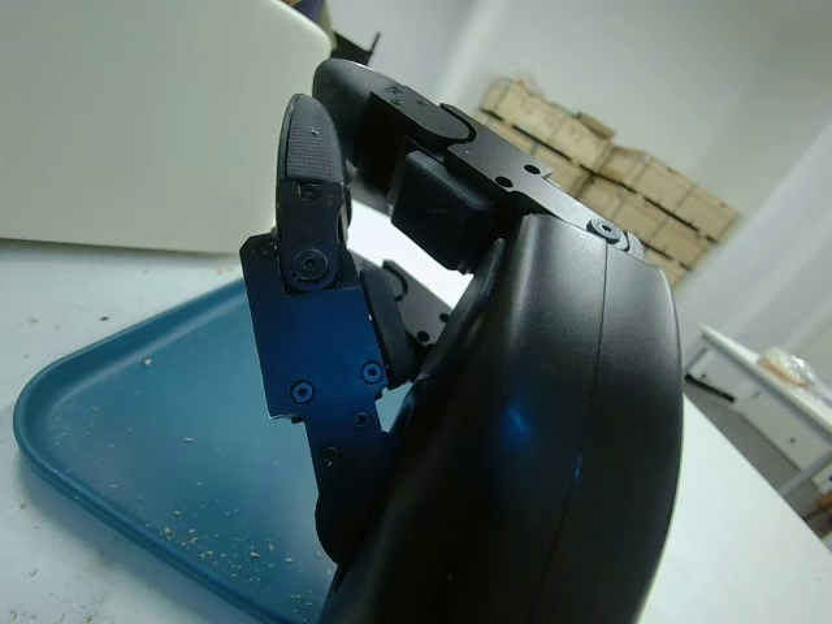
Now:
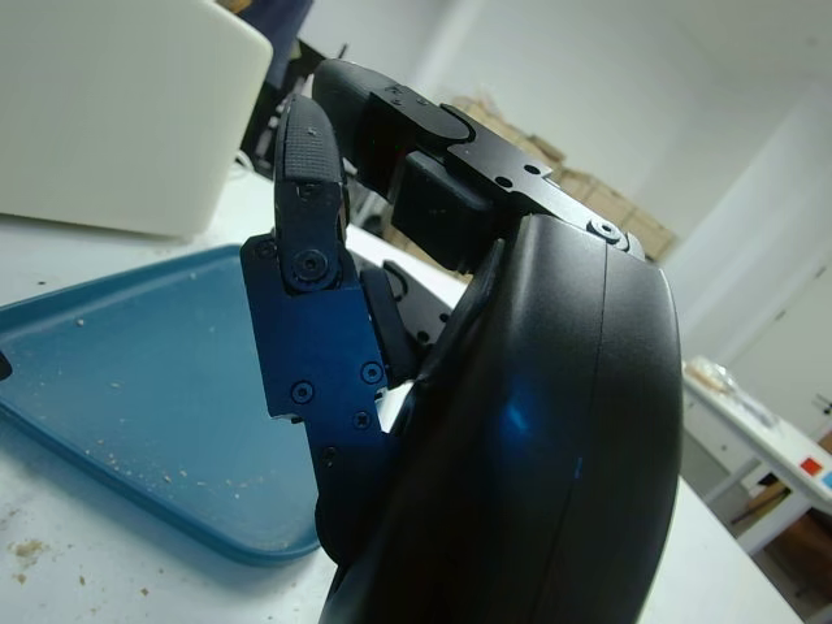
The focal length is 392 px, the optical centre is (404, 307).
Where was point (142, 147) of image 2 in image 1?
[199, 162]
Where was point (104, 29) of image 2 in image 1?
[155, 33]
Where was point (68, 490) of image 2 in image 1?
[147, 581]
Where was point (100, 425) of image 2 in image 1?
[177, 492]
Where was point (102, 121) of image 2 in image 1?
[157, 137]
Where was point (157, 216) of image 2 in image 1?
[216, 233]
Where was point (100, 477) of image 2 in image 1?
[182, 562]
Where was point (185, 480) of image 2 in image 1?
[272, 555]
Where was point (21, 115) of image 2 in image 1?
[72, 135]
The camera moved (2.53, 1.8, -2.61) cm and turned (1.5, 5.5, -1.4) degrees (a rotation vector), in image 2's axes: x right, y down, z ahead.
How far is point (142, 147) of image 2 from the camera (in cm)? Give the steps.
Match in image 1: (199, 162)
Lens distortion: small
Corrected for the turn = (199, 162) rotated by (-1.5, -5.5, 1.4) degrees = (154, 160)
Shift in y = 160 - 147 = 13 px
Pixels from centre = 160 - 307 = -147 px
Depth = (focal length × move down - pixels from centre × move ahead) / shift = (392 × 1.8 - (-147) × (-2.61)) / 13 = (705.6 - 383.67) / 13 = 321.93 / 13 = 24.8 cm
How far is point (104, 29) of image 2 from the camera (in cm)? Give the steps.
Match in image 1: (155, 33)
Lens distortion: too large to triangulate
Depth by eye ≈ 19.1 cm
